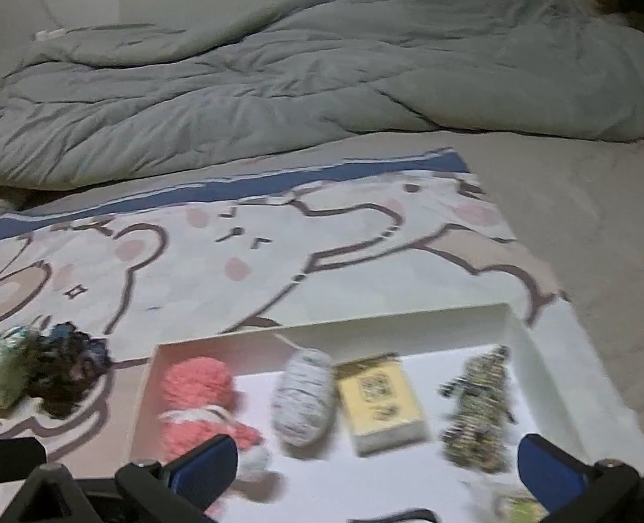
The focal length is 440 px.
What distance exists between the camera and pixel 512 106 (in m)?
0.780

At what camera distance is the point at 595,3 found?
106.2 cm

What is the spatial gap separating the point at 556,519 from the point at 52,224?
0.776 meters

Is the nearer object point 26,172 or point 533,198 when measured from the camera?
point 533,198

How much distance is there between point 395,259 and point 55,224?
1.749 feet

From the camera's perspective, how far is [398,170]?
67.4cm

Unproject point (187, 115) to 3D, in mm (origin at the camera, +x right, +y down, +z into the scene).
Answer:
(-255, -278, 763)

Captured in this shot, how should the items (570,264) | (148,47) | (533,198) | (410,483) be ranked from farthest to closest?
(148,47) → (533,198) → (570,264) → (410,483)

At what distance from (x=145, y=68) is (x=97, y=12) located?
1.384 feet

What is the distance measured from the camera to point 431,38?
91.7cm

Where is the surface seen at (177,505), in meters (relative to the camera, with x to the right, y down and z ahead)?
(-0.028, 0.042, 0.066)

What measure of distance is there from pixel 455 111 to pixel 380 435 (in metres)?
0.682

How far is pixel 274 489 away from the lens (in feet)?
0.941

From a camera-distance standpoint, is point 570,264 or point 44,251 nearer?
point 570,264

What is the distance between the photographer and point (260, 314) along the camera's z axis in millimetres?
446

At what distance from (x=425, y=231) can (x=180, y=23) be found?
1.022 metres

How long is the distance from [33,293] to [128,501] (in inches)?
22.39

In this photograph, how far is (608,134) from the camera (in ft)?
2.551

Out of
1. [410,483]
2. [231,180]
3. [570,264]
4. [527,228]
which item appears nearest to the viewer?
[410,483]

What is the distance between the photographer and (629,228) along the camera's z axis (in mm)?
535

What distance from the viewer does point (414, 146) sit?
752 mm

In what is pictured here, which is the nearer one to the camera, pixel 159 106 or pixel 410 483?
pixel 410 483

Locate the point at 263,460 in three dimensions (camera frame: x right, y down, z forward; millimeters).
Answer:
(-43, 133, 272)
